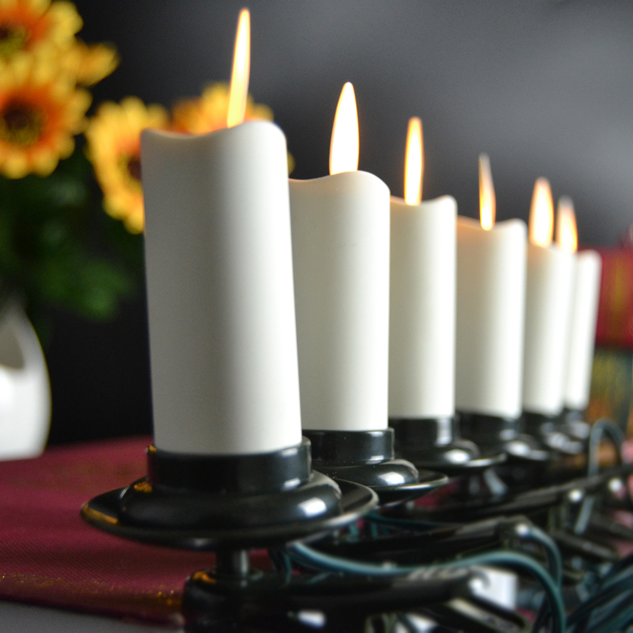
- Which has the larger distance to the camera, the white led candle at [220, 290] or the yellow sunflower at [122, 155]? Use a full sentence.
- Of the white led candle at [220, 290] and the yellow sunflower at [122, 155], the one with the larger depth is the yellow sunflower.
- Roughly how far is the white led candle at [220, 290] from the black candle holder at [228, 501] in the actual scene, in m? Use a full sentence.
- The Euclidean distance from the white led candle at [220, 290] to the black candle holder at [228, 501] measures 0.028 m.
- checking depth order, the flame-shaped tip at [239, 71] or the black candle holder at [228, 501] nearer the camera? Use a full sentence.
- In the comparison between the flame-shaped tip at [239, 71] and the black candle holder at [228, 501], the closer to the camera is the black candle holder.
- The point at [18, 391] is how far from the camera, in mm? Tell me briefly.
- The point at [18, 391] is at a depth of 323 mm.
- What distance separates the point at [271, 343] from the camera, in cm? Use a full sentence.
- The distance from the camera to the point at [271, 343] is 14.6 cm.
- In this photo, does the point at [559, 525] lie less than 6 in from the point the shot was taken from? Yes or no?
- no
